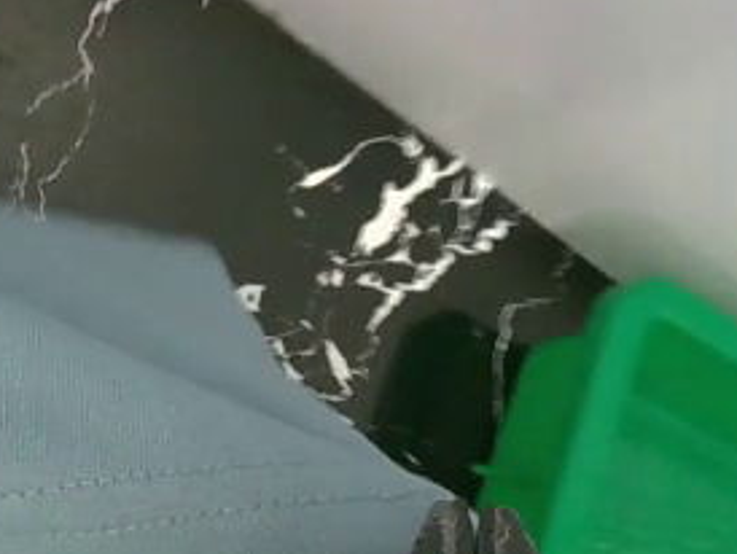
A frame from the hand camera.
Pixel column 135, row 41 lies at roughly 29.5cm from the camera.
The distance separating pixel column 151, row 178 and pixel column 173, row 57 is roughly 3.4cm.
In this photo, of pixel column 173, row 57 and pixel column 552, row 329, the more distant one is pixel column 552, row 329.
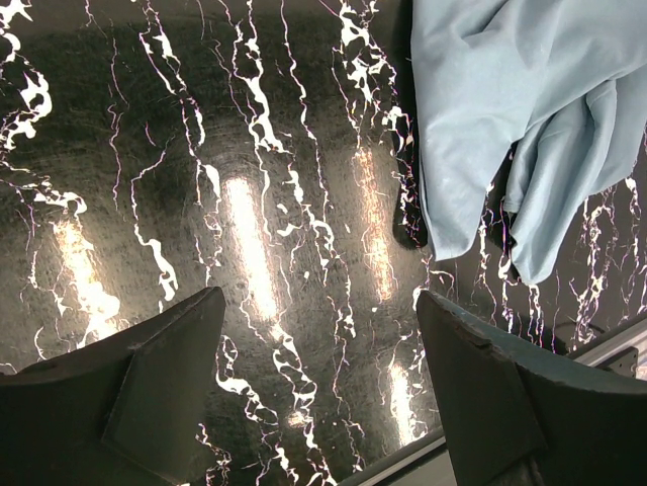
Pixel column 48, row 218 lies at roughly 27.6cm from the camera.
The distance separating pixel column 110, row 51 and pixel column 48, row 218 is roughly 12.5cm.
In this photo, of pixel column 464, row 441 and pixel column 594, row 155, the more distant one is pixel column 594, row 155.
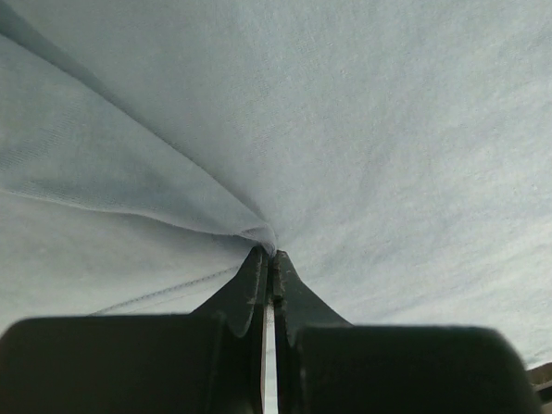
Pixel column 264, row 43 lies at roughly 10.7cm from the camera.
The distance separating pixel column 380, row 77 and pixel column 57, row 114 is roughly 9.6cm.
In this photo, of pixel column 57, row 114 and pixel column 305, row 206, the more distant one is pixel column 305, row 206.
